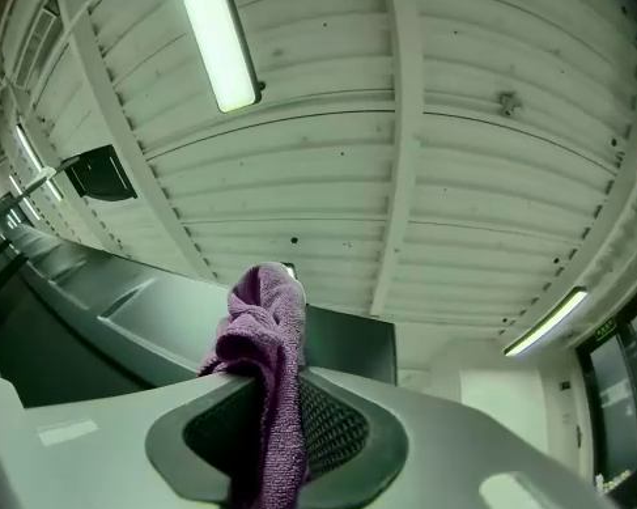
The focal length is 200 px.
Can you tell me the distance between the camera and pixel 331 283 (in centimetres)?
203.9

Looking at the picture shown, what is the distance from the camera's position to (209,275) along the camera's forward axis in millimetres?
2301

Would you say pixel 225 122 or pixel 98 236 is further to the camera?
pixel 98 236

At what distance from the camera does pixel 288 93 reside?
97.4 cm

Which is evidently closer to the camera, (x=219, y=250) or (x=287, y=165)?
(x=287, y=165)

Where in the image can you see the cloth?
(267,359)

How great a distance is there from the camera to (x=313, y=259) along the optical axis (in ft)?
6.123

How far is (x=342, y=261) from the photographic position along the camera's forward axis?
71.40 inches

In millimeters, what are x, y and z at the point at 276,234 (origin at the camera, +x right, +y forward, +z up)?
(-369, 1730, 177)

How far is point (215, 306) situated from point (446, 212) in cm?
158.1

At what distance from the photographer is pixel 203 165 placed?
4.360 feet

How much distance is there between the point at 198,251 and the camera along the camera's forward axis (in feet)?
6.778

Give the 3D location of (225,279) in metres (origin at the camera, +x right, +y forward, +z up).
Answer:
(-1.200, 2.370, -0.322)

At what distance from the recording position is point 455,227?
1390mm

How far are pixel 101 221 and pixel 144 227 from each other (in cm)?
118.7

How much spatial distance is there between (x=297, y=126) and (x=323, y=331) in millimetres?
1260

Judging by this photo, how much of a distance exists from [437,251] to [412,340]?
139.5 centimetres

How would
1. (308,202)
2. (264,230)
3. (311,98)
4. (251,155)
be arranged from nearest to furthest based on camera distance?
(311,98) < (251,155) < (308,202) < (264,230)
